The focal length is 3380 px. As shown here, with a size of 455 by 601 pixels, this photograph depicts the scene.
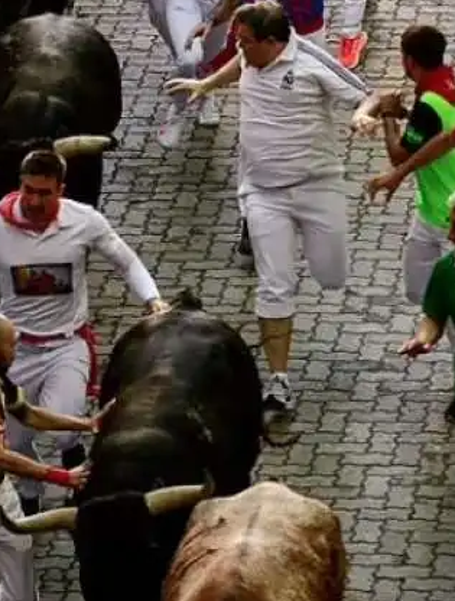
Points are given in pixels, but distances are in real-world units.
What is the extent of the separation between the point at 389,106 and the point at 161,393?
2.02 meters

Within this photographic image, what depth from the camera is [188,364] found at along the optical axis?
53.2 feet

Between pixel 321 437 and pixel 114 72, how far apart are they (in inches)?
124

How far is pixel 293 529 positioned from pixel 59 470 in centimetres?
107

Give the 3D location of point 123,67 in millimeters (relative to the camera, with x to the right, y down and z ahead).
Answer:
(-663, -1488, 21543)

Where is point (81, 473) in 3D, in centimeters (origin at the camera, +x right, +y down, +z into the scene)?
(-64, 76, 1487)

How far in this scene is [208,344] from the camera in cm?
1638

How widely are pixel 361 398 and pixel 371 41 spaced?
429 cm

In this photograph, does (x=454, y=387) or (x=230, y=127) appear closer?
(x=454, y=387)

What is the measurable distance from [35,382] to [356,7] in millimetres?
5321

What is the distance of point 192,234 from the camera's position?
1970cm

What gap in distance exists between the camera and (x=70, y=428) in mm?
15355

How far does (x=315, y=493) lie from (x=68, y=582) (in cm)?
140

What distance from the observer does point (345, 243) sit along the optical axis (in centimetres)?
1791

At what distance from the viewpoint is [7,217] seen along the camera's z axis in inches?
646

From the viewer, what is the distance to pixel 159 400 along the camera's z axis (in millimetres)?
15934

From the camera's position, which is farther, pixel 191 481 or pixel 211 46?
pixel 211 46

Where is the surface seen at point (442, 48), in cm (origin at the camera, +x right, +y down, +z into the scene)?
(109, -128, 1718)

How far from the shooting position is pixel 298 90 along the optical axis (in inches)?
683

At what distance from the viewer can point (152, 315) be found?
16484 millimetres

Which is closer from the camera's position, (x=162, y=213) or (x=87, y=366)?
(x=87, y=366)
